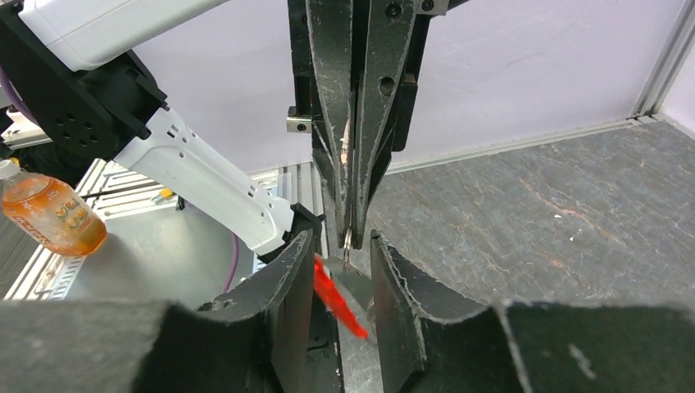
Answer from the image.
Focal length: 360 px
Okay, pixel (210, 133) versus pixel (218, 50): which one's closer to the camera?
pixel (218, 50)
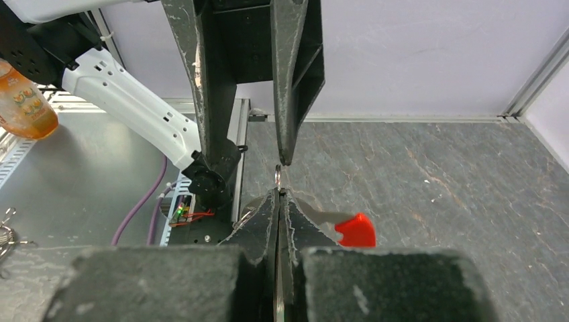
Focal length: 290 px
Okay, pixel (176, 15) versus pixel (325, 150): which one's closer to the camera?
pixel (176, 15)
